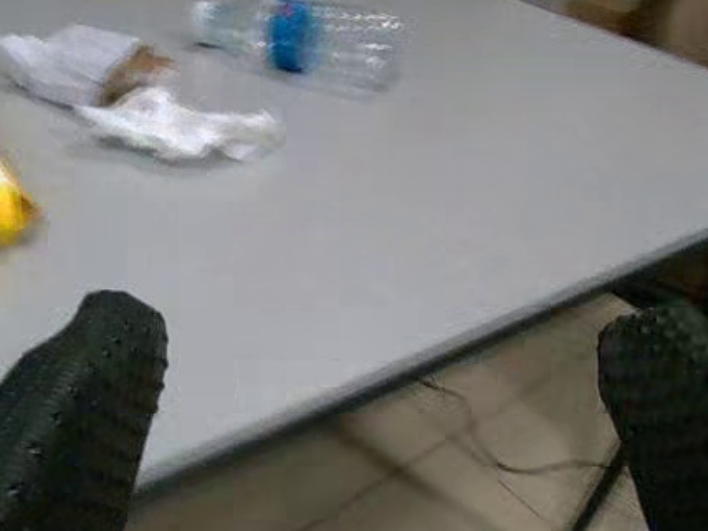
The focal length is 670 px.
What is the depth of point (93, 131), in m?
0.371
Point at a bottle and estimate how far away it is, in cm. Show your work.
Pixel: (344, 45)
Edge pixels: (192, 21), (396, 55)
Span in pixels = sqrt((396 - 192)**2 + (55 - 21)**2) = 207 px
Actual span ~ 15.4 cm
Depth = focal length * actual span / span in pixels = 670 * 15.4 / 207 = 49.8 cm
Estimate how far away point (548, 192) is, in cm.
38.7
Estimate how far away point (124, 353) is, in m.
0.083
